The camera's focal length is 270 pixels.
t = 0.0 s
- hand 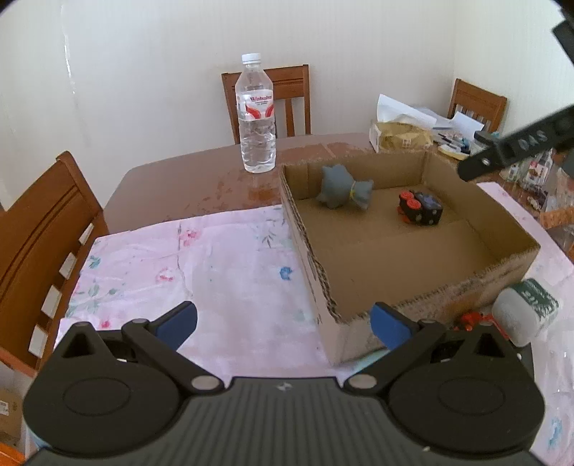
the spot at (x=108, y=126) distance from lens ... 1006 mm
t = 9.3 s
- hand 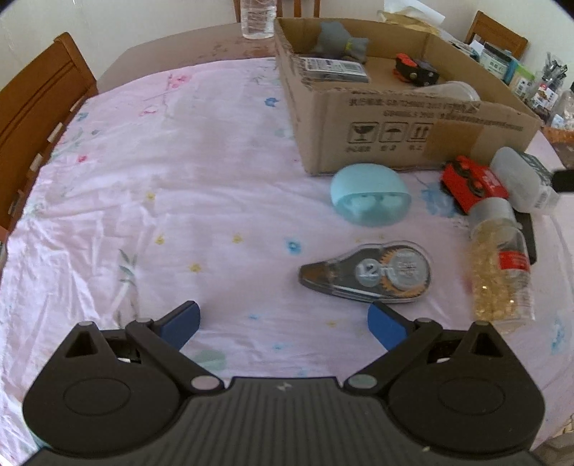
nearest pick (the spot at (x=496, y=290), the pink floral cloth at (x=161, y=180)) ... the spot at (x=496, y=290)
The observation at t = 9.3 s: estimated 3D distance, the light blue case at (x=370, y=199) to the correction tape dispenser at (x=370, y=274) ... 53 mm
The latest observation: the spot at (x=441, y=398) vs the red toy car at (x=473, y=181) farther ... the red toy car at (x=473, y=181)
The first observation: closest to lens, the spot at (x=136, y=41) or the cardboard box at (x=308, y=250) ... the cardboard box at (x=308, y=250)
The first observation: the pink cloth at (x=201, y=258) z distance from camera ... 319 mm
